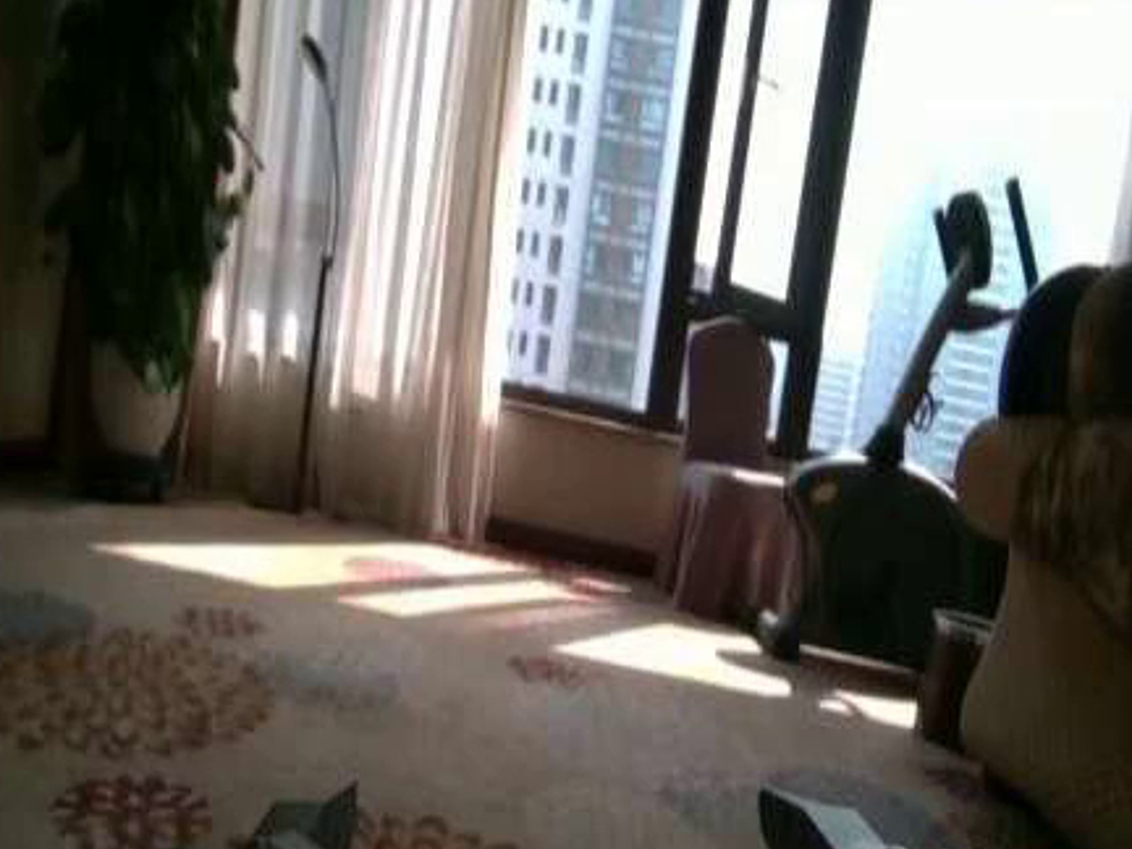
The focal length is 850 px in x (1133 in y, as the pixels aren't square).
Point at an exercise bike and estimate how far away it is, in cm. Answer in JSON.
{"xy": [892, 546], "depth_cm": 288.8}
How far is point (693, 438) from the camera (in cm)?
359.1
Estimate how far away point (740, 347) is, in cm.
359.6
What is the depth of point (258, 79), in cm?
351.0
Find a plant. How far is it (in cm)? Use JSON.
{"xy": [134, 100], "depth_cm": 282.9}
